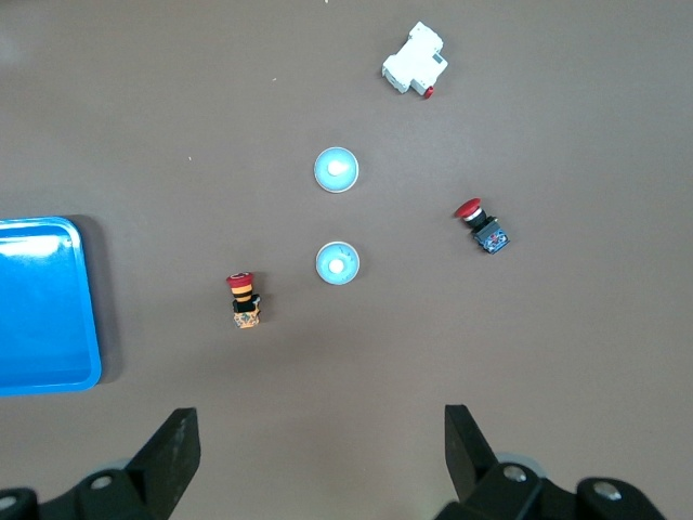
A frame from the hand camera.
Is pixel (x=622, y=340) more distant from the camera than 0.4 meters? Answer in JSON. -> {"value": true}
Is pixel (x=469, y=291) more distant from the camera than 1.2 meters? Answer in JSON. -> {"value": false}
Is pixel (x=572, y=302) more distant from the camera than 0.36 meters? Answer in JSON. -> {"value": true}
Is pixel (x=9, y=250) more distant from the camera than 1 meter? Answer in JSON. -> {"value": false}
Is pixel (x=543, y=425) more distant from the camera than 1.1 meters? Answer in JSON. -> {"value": false}
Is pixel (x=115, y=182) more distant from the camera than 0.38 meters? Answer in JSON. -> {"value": true}
